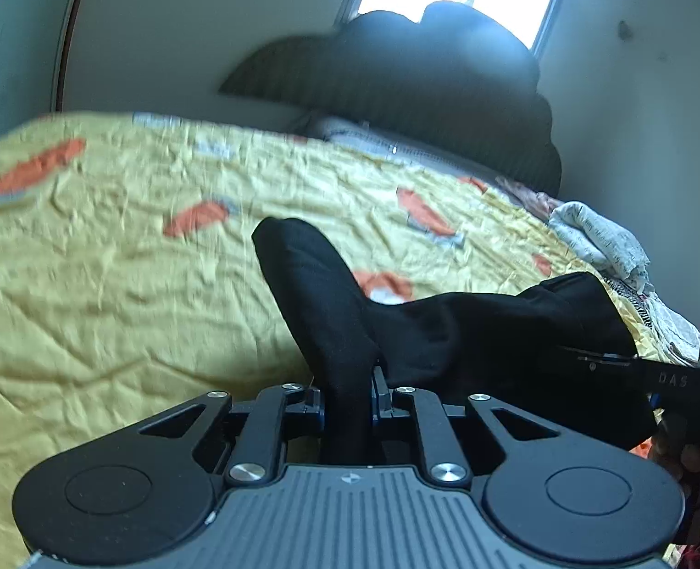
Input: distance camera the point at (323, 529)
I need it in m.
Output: 0.05 m
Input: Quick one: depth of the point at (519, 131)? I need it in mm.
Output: 1576 mm
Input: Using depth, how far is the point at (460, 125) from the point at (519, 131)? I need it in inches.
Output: 16 in
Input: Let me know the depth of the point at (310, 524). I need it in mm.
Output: 48 mm
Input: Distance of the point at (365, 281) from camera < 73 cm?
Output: Yes
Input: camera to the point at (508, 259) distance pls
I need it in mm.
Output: 520 mm
